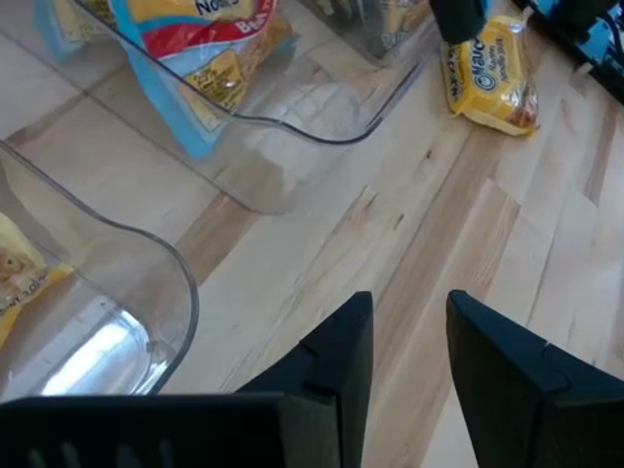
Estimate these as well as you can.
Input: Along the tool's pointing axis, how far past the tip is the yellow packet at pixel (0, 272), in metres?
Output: Roughly 0.071m.
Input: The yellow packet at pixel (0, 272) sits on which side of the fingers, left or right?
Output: Left.
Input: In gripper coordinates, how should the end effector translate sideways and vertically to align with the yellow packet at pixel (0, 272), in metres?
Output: 0.174m to the left, 0.021m down.
